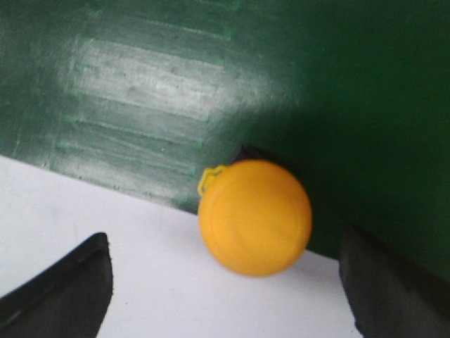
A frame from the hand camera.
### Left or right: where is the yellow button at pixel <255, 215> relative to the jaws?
Right.

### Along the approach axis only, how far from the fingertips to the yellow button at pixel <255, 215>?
Roughly 0.03 metres.

